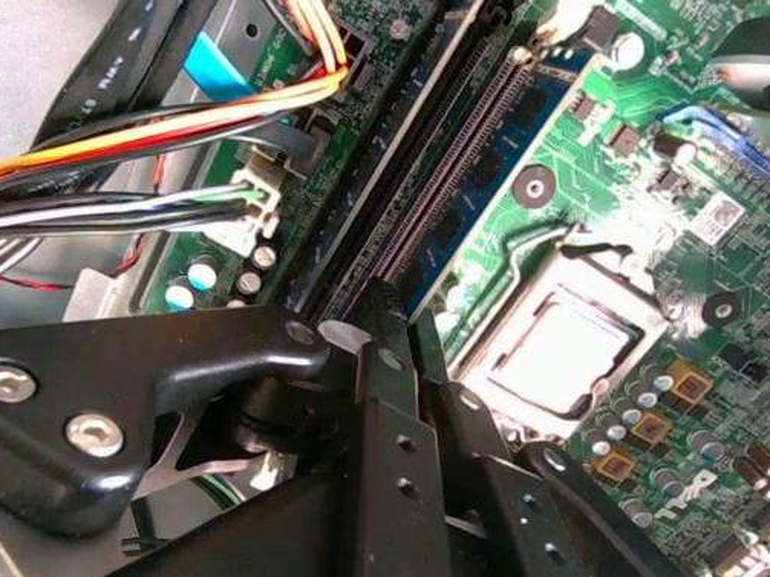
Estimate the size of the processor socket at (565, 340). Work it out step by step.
True span ≈ 5.5 cm
Edge pixels: (501, 412), (623, 278)
Span in the image = √((623 − 501)² + (412 − 278)²) = 181 px
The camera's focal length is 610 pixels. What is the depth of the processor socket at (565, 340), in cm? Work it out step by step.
Distance from the camera = focal length × true span / span in the image = 610 × 5.5 / 181 = 18.5 cm
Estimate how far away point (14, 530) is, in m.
0.068
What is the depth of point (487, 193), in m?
0.149
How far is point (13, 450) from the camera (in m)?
0.067
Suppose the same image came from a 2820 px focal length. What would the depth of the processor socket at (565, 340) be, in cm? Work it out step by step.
Distance from the camera = focal length × true span / span in the image = 2820 × 5.5 / 181 = 85.7 cm
